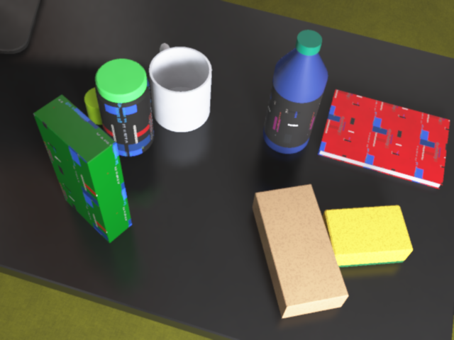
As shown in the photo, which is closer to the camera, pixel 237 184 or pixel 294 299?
pixel 294 299

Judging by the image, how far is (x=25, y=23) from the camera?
3.022ft

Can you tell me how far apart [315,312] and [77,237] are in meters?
0.318

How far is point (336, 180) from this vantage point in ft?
2.642

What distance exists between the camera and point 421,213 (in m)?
0.784

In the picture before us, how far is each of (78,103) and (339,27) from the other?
1.344 metres

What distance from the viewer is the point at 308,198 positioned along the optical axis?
0.738 meters

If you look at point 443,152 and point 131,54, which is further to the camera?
point 131,54

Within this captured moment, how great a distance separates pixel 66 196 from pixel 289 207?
0.292 meters

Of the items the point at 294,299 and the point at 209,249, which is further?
the point at 209,249

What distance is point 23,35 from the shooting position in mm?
906

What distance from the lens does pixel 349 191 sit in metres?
0.796

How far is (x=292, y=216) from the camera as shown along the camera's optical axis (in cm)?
72.3

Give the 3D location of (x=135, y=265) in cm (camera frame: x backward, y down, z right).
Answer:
(-71.9, 12.1, -11.7)

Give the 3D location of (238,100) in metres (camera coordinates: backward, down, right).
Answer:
(-0.873, -0.108, 0.018)

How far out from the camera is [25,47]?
2.957 ft

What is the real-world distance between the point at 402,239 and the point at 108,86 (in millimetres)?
415
